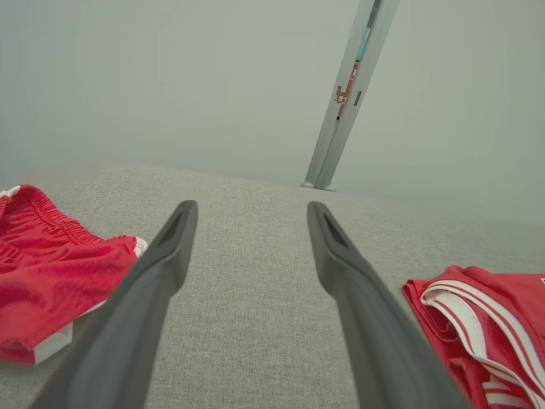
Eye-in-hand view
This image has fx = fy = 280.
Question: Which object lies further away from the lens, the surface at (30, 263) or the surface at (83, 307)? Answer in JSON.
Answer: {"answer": "surface at (30, 263)"}

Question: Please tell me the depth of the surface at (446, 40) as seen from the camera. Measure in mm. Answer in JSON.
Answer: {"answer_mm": 636}

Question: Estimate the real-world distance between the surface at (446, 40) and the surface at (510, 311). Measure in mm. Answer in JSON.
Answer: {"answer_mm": 631}

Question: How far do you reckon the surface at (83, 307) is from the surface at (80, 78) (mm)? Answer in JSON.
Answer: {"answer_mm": 659}

